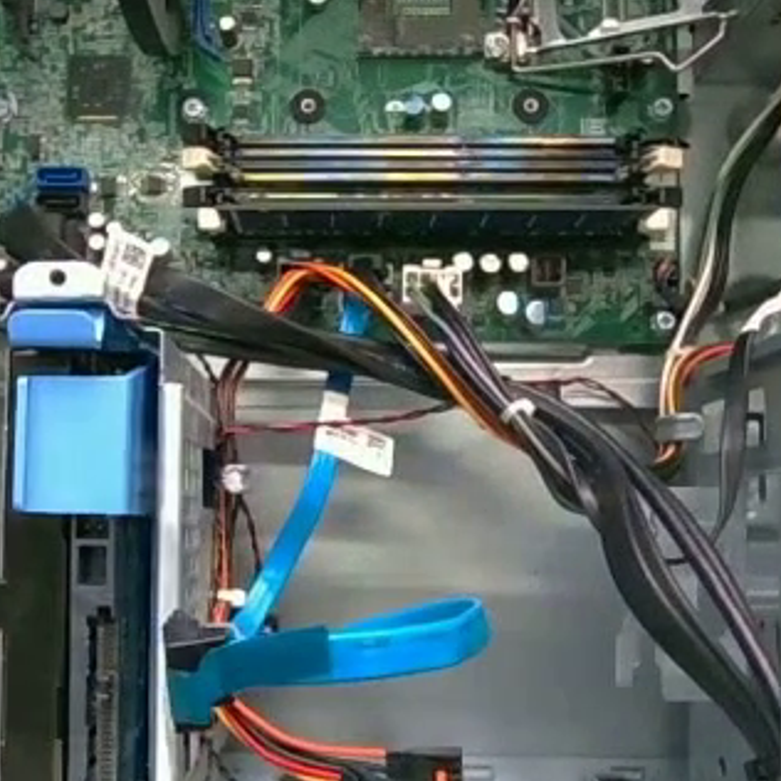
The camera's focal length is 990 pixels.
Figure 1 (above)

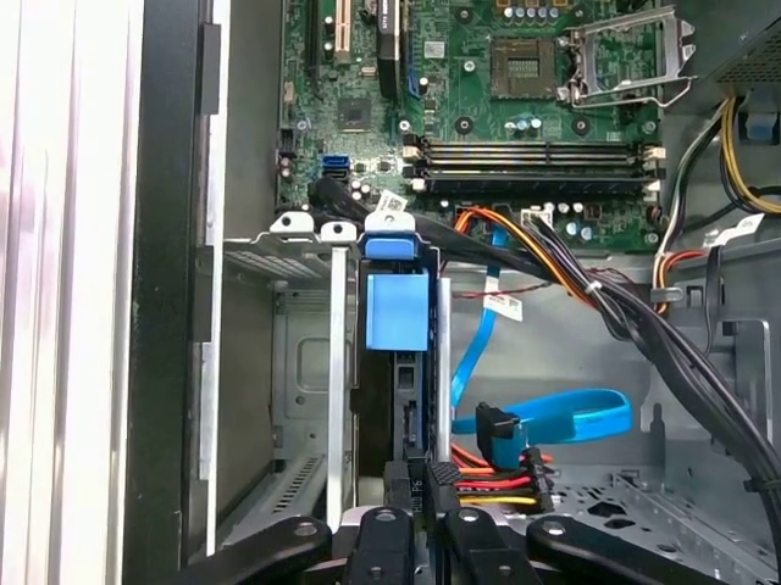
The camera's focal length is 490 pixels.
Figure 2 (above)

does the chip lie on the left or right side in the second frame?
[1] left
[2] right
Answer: 2
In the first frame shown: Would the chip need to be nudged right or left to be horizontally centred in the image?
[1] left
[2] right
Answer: 2
